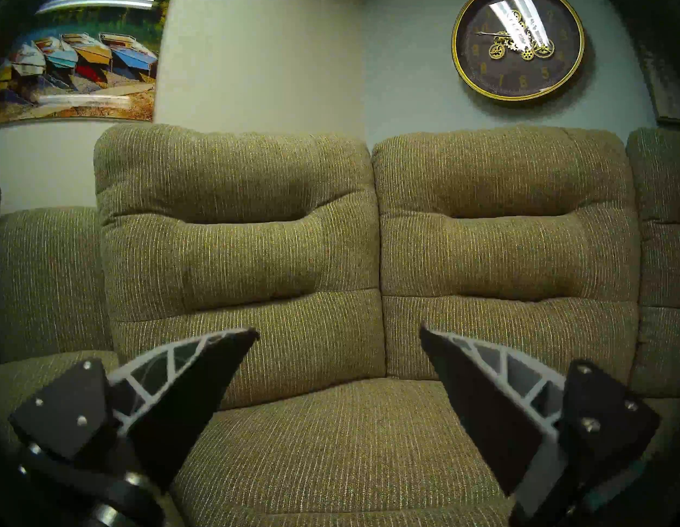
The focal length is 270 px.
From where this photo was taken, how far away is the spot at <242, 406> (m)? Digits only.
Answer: 0.50
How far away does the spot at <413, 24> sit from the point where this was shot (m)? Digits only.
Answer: 1.22
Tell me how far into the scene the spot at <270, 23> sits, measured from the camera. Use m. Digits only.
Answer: 1.07
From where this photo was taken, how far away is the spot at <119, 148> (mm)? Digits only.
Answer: 496
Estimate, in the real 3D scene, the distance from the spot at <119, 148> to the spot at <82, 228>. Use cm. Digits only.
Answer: 21
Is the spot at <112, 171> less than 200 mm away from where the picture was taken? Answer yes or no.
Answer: no
